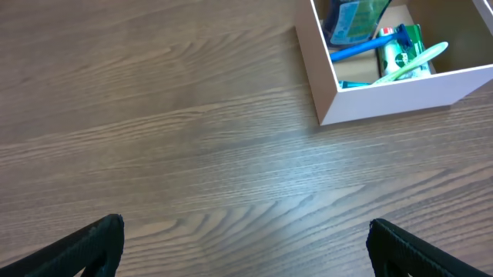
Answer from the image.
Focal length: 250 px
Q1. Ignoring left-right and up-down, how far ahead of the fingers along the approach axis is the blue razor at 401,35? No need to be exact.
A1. The blue razor at 401,35: 12 in.

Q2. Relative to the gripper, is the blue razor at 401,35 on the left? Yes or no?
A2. no

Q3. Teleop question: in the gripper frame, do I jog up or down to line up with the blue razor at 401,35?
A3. You'd move up.

